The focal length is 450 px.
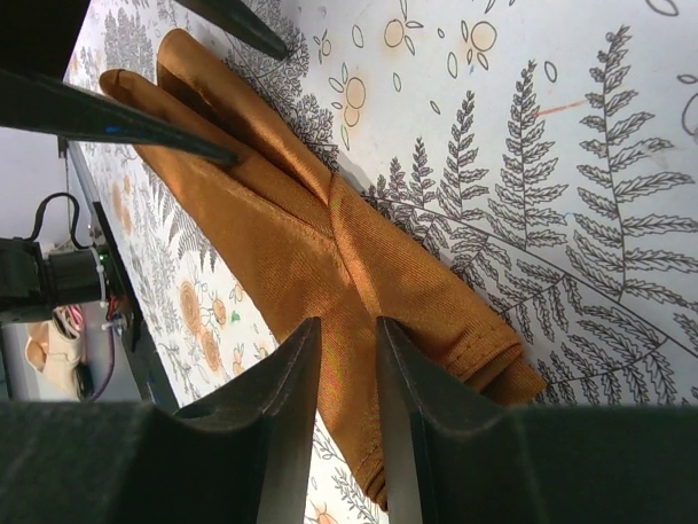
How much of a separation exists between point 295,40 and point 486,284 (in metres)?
0.13

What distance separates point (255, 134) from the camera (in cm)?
18.8

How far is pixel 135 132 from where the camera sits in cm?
15.9

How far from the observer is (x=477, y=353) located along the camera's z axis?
0.12 metres

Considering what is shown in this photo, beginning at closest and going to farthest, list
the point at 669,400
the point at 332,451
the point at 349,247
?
1. the point at 669,400
2. the point at 349,247
3. the point at 332,451

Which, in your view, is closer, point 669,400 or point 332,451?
point 669,400

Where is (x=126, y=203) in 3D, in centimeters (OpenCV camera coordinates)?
(-21.7, -5.7, 44.0)

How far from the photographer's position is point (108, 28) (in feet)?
1.34

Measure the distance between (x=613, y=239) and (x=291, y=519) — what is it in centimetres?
8.9

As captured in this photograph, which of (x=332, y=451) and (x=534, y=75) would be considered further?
(x=332, y=451)

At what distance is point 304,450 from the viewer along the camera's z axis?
0.343ft

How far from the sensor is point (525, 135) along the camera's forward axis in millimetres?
110

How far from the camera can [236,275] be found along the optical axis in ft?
0.71

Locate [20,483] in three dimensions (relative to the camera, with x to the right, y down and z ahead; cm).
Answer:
(-2.3, 1.5, 3.1)

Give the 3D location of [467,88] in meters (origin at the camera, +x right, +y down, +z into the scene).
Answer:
(0.032, -0.047, 0.121)

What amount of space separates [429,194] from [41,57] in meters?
0.16

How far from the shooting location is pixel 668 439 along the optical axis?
32mm

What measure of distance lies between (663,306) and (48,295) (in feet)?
1.79

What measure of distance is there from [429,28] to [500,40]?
0.082 feet

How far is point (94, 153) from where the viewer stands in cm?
53.6

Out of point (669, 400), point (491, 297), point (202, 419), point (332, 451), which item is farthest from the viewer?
point (332, 451)

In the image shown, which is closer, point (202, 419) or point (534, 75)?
point (202, 419)

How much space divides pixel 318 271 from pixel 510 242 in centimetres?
7.4
